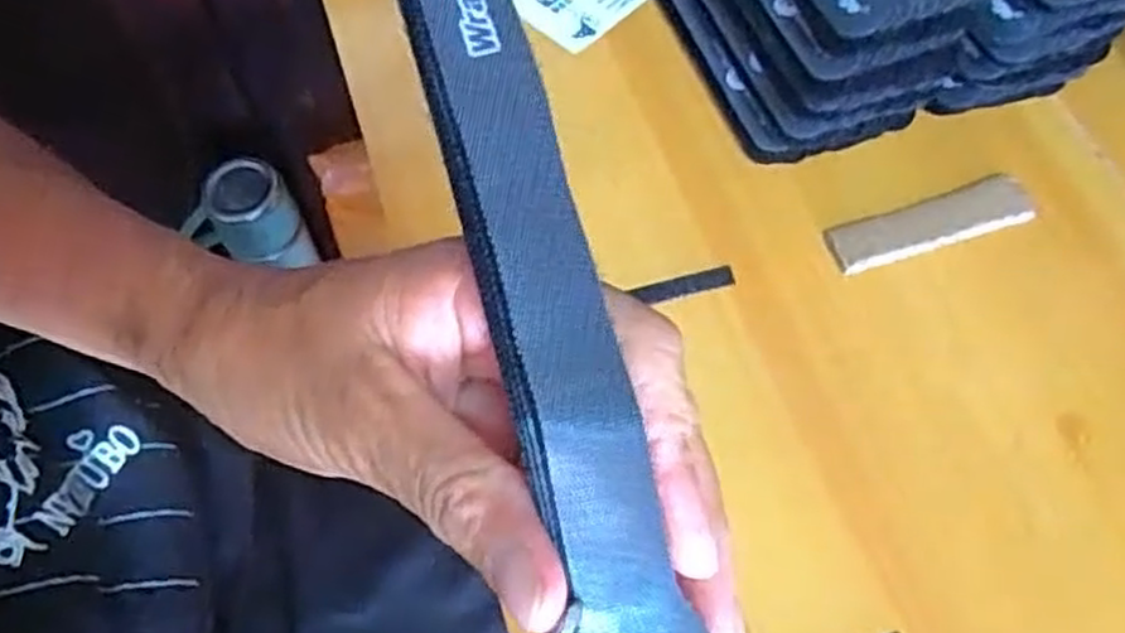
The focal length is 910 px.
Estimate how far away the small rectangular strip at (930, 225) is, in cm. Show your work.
Opposite edges: (831, 255), (1028, 194)
Real span: about 8.5 cm
Span in the image = sqrt((1028 - 831)^2 + (255 - 194)^2) = 206 px
Distance = focal length * real span / span in the image = 910 * 8.5 / 206 = 37.5 cm
